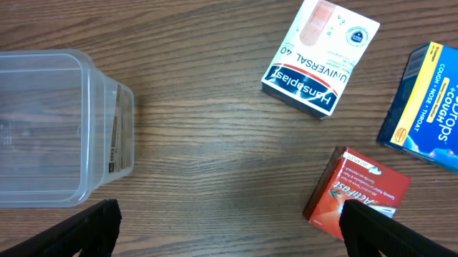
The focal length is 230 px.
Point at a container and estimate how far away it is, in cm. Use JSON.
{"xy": [67, 106], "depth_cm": 30.0}
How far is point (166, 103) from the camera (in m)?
0.287
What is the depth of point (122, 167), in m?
0.250
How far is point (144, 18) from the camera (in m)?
0.296
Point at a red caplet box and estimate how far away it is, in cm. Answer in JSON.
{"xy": [356, 178], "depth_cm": 22.9}
